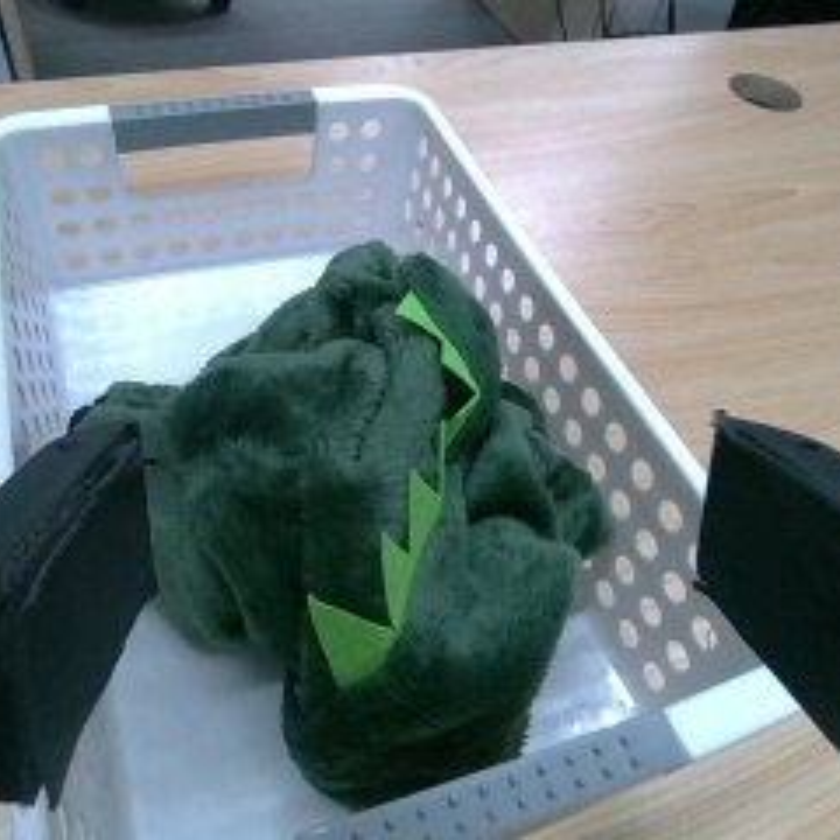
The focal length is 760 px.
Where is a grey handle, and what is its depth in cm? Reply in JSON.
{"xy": [257, 113], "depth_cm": 29.5}
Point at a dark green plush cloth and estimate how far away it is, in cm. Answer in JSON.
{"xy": [292, 442], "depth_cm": 18.1}
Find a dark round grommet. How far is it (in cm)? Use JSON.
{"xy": [757, 89], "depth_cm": 50.4}
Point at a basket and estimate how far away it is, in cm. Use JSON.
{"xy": [131, 274], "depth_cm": 32.6}
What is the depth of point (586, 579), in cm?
24.9
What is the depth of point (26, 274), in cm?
27.4
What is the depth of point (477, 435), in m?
0.207
